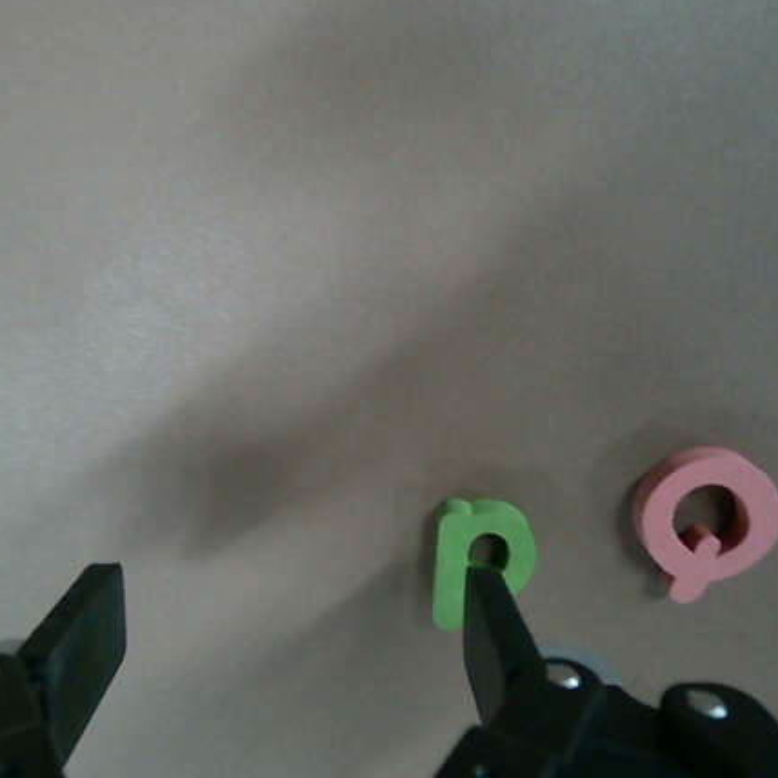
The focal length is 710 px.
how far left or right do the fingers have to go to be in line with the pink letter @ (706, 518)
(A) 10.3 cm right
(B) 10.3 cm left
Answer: (A) 10.3 cm right
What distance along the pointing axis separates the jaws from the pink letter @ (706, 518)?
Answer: 1.3 cm
